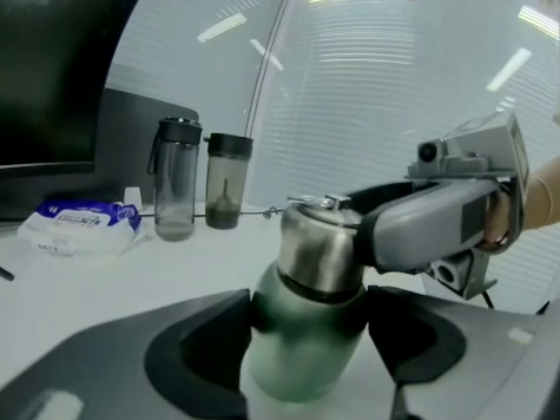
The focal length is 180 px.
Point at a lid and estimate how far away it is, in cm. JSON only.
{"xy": [222, 144], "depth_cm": 30.7}
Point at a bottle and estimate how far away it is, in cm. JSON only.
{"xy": [175, 150], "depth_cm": 22.4}
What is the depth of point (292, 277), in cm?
8.2
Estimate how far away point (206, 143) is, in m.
0.496
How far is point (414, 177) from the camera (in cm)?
14.9
